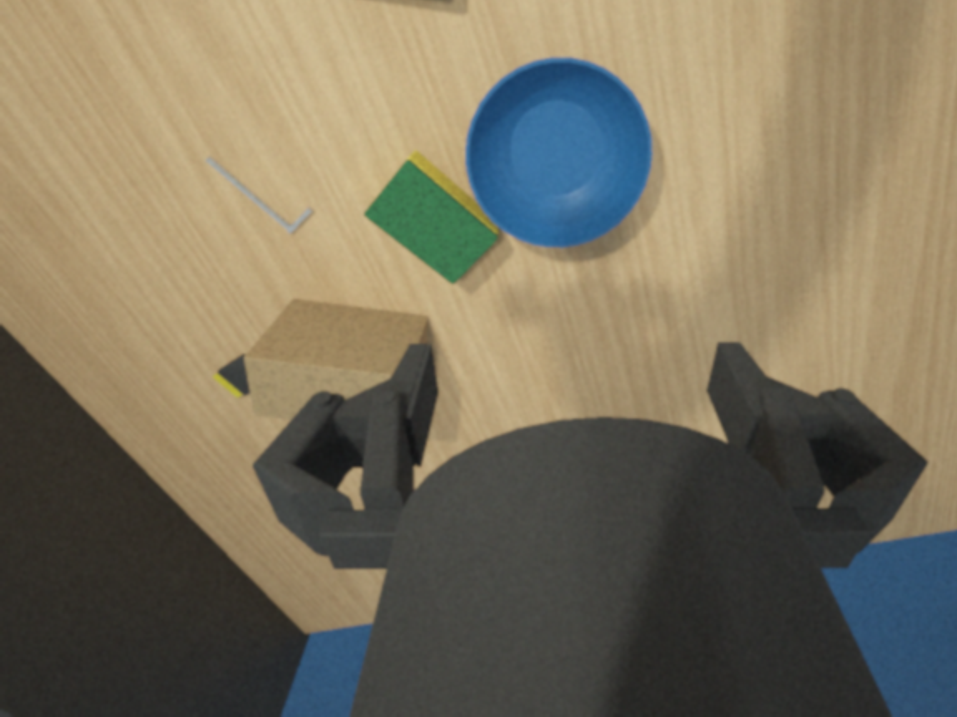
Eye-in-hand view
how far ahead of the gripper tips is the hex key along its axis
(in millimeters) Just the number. 286
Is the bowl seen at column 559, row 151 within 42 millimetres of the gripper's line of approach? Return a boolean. True
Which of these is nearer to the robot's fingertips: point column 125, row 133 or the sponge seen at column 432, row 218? sponge seen at column 432, row 218
